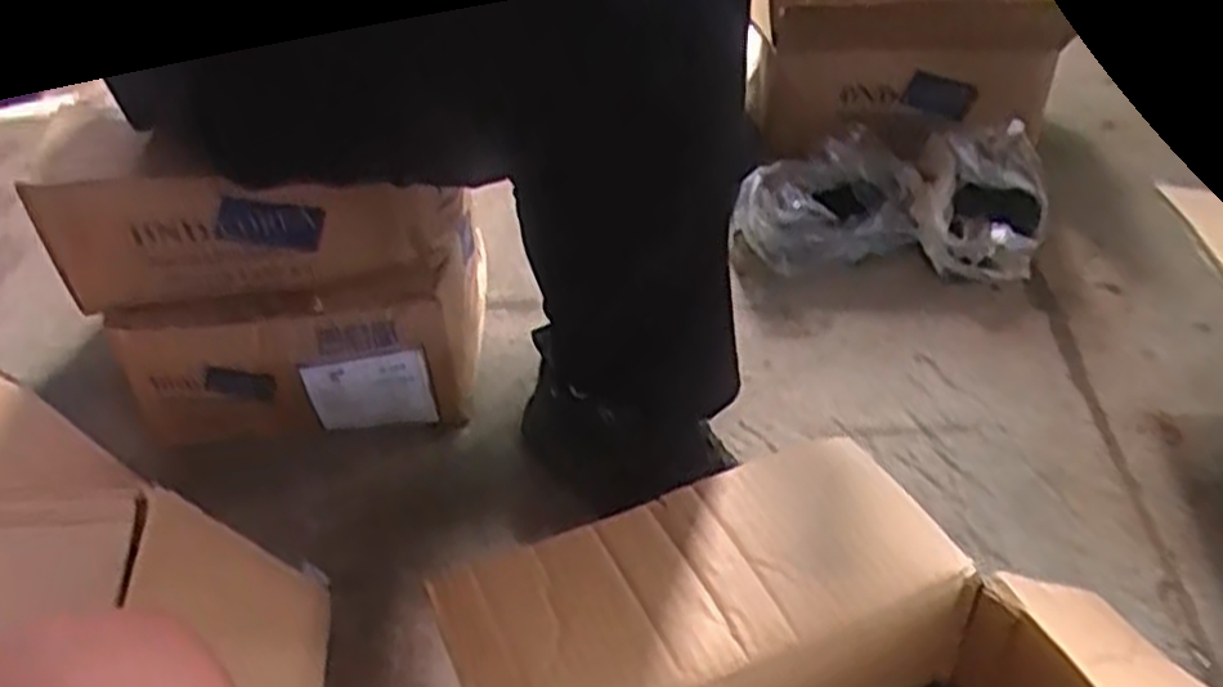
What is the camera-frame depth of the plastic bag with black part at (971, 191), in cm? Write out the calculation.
Edge pixels: (980, 127), (980, 281)
True size across the line of sight ≈ 16.5 cm
Size in the image = 281 - 127 = 154 px
Focal length ≈ 1040 px
Depth = focal length × true size / size in the image = 1040 × 16.5 / 154 = 111.4 cm
